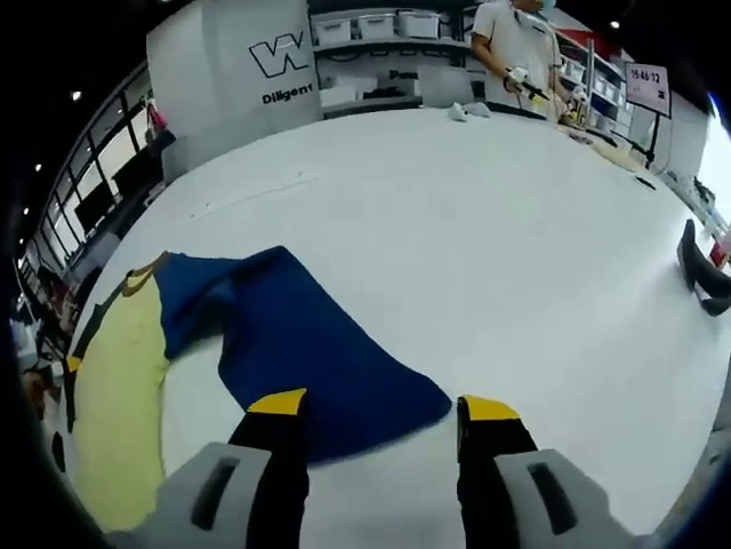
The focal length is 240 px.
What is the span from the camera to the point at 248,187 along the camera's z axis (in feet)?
1.22

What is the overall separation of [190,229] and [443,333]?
0.42 meters

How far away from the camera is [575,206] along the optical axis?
0.24 meters

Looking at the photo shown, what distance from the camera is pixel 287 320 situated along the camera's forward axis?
16.0 cm

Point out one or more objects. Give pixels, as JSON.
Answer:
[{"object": "white shirt", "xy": [514, 40]}]

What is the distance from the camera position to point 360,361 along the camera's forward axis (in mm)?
139

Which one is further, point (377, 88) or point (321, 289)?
point (377, 88)

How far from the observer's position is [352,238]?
22.6cm

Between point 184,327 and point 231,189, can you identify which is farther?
point 231,189

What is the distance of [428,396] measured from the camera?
122mm

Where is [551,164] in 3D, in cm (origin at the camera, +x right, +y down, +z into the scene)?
(34.3, -24.5, 34.4)

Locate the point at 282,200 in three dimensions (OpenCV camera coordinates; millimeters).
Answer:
(-136, -121, 304)

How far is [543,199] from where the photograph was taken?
0.829ft

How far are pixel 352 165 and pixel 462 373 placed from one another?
348 millimetres

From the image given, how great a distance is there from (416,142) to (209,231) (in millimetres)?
408

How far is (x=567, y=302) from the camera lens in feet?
0.50

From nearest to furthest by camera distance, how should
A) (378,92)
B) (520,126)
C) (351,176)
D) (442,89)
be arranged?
(351,176) → (520,126) → (442,89) → (378,92)

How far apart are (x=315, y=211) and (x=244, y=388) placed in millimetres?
210
